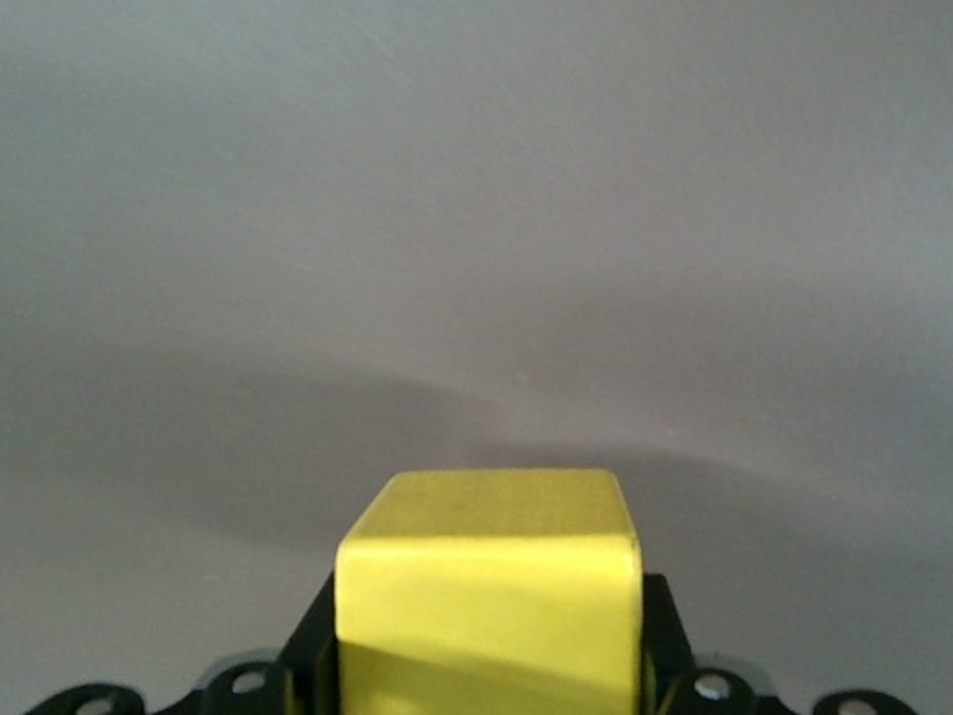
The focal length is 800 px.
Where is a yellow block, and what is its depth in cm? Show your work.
Position in the image: (490, 582)
Endpoints: (339, 643), (638, 643)
Apparent span = 638 − 339 = 299 px
Actual span ≈ 4.9 cm
Distance from the camera = focal length × actual span / apparent span = 800 × 4.9 / 299 = 13.1 cm
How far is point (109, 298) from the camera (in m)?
0.221
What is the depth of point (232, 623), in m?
0.241
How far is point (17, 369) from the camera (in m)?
0.226
